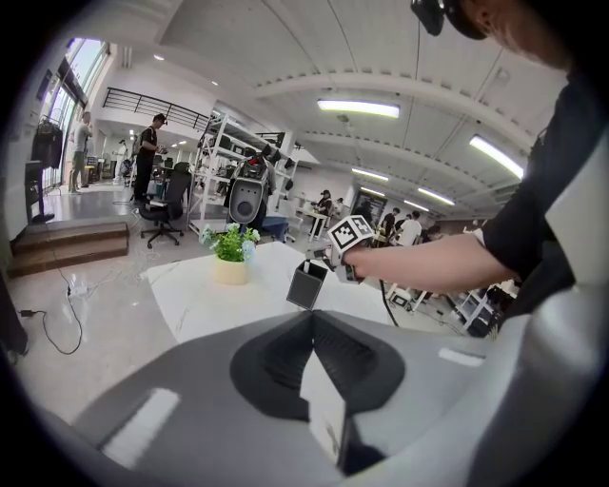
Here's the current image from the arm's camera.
Query: How far off is pixel <176, 214> from whoever took this picture, in centimetres? No need to be exact. Say it as you would aloud.
Result: one hundred fifty-two centimetres
Query: What distance is pixel <283, 224> from the camera at, in centimetres? No need to be exact. Say it as you would aloud.
Result: two hundred forty centimetres
Query: How much distance lies between the pen holder located at <307, 284> and pixel <257, 235>, point to point, in centimetres? No need to be exact. Say it as you would aloud. If something is missing from the image, reply 'none'.
Result: twenty-two centimetres
